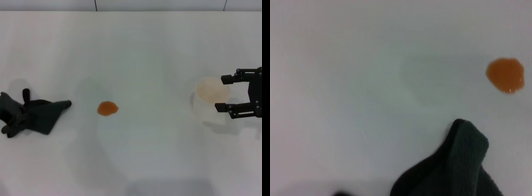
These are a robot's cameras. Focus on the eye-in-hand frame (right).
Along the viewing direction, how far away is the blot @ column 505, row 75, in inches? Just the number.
10.5
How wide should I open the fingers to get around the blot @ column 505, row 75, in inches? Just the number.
1.6
